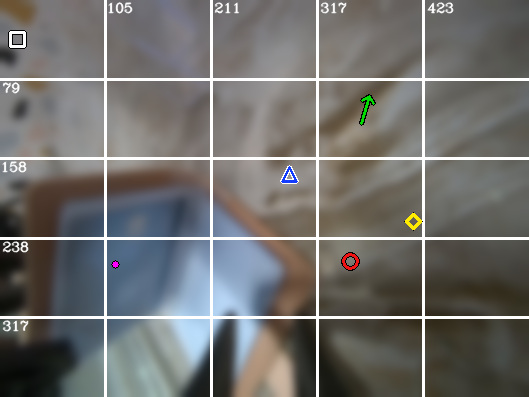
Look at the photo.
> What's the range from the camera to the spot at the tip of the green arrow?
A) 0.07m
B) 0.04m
A
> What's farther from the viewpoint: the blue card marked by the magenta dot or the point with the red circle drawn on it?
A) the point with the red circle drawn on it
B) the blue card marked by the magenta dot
B
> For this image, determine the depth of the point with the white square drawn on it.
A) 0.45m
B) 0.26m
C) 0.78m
A
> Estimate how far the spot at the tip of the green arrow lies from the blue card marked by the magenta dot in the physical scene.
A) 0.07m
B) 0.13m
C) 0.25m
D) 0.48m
B
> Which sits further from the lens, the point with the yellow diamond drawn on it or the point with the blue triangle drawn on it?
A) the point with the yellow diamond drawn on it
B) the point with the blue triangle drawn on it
B
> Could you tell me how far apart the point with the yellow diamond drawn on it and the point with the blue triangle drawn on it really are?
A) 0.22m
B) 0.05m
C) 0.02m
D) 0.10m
B
